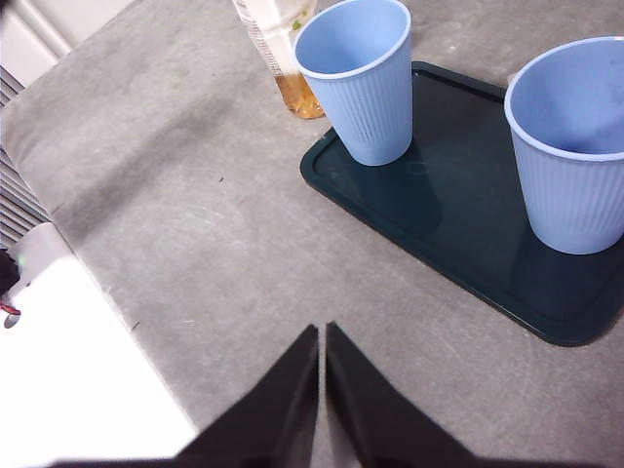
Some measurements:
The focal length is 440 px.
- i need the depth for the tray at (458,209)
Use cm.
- 32.3 cm
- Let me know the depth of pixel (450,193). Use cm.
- 33.3 cm
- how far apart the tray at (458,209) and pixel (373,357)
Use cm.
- 12.4 cm
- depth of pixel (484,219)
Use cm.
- 31.2 cm
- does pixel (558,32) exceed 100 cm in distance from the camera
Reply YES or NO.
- NO
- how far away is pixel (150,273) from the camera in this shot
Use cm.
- 39.5 cm
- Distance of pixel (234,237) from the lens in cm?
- 38.5 cm
